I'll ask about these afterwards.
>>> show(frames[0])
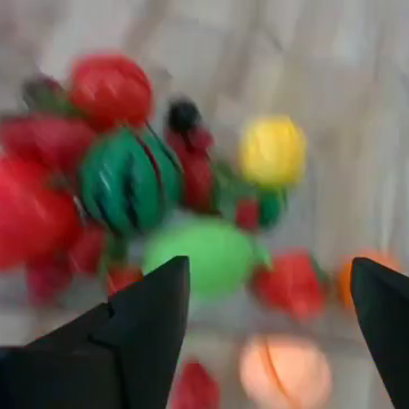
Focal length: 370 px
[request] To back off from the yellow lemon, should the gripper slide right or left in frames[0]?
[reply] left
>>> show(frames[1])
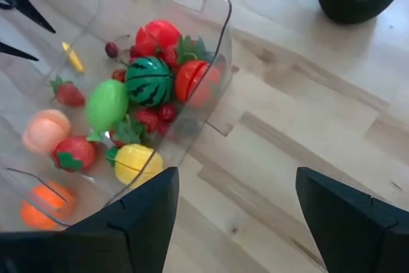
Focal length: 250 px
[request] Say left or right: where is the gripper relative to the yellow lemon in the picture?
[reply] right
